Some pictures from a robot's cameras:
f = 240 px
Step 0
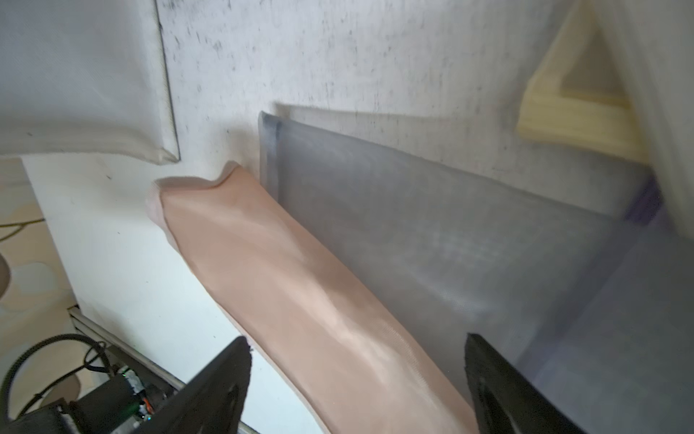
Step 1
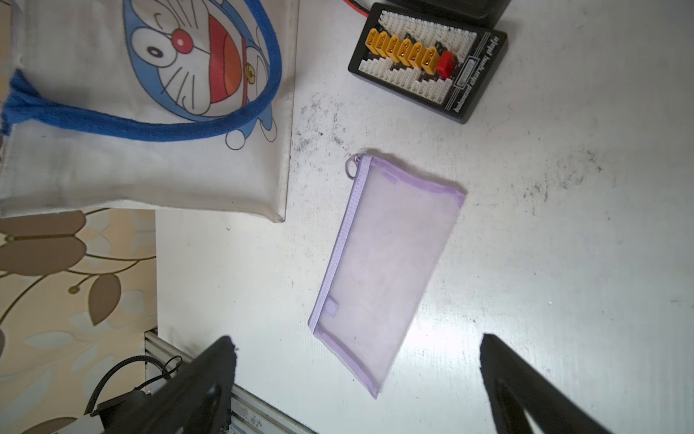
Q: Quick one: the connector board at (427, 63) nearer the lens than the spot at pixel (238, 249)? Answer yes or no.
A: yes
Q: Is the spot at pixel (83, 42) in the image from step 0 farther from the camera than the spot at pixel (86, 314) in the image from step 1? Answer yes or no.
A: no
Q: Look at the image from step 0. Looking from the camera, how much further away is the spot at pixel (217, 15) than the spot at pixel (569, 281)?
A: approximately 5.0 centimetres
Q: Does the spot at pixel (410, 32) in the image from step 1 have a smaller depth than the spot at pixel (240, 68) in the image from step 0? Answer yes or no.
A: no
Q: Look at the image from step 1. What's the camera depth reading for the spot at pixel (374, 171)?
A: approximately 26.4 centimetres
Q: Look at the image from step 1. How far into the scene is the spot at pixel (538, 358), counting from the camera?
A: approximately 19.5 centimetres
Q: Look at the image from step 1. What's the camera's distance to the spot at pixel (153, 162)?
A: approximately 23.4 centimetres
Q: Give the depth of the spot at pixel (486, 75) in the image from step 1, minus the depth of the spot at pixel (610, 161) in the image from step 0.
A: 11.7 centimetres
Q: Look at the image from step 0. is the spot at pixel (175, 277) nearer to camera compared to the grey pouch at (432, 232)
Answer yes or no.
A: no
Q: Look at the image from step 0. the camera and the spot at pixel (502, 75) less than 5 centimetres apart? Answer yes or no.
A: no
